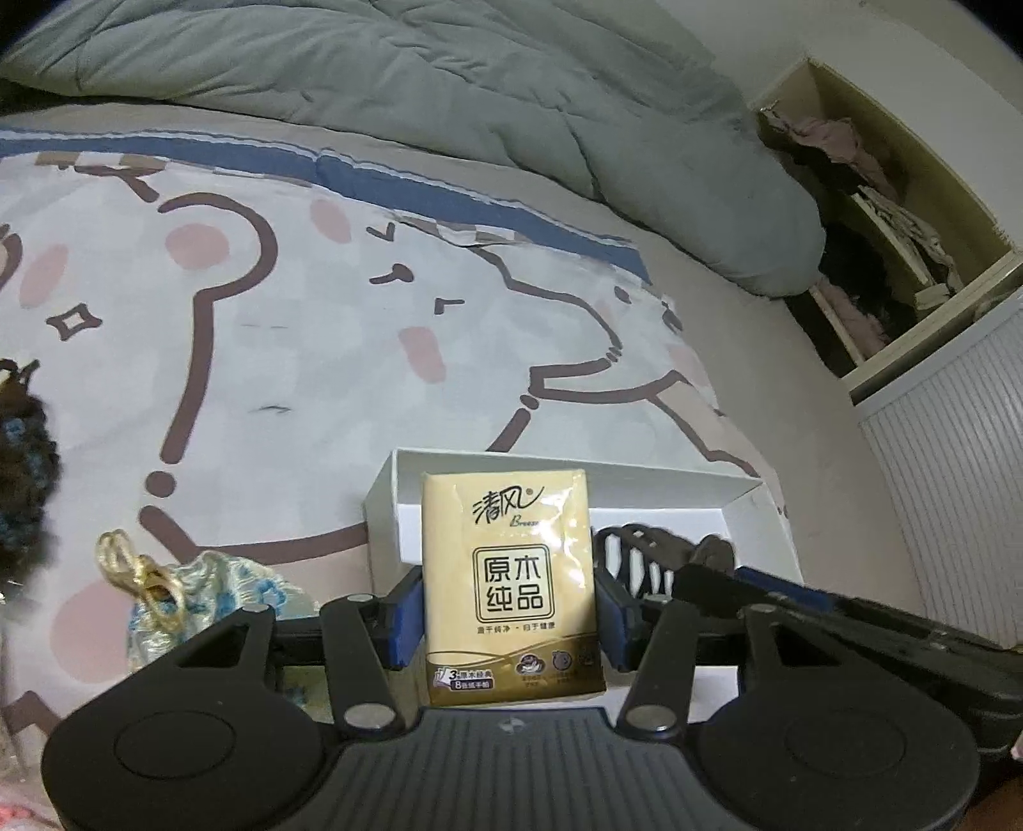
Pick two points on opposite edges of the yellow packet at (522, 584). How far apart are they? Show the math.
True size ≈ 4.6 cm
Endpoints: (426, 591), (593, 579)
Apparent size = sqrt((593 - 426)^2 + (591 - 579)^2) = 167 px
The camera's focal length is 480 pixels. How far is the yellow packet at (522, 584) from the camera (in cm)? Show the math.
Depth = focal length * true size / apparent size = 480 * 4.6 / 167 = 13.2 cm
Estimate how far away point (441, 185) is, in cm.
42.4
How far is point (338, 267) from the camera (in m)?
0.286
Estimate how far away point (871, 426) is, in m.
0.876
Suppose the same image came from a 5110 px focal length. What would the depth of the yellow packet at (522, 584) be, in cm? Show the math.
Depth = focal length * true size / apparent size = 5110 * 4.6 / 167 = 140.8 cm
